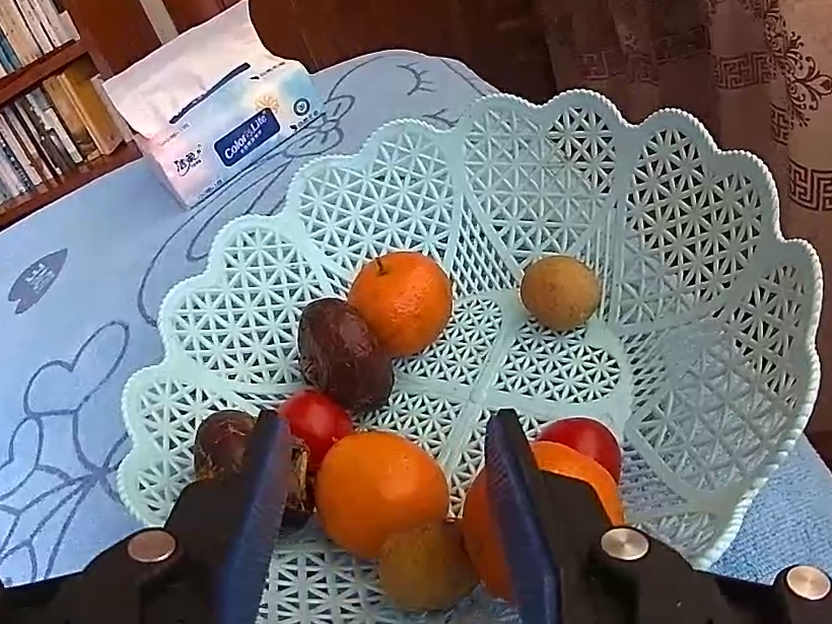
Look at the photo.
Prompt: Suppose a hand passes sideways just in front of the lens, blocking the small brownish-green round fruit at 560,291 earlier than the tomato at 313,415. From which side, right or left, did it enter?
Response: Right.

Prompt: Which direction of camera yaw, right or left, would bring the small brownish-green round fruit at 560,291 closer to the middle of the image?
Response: Right.

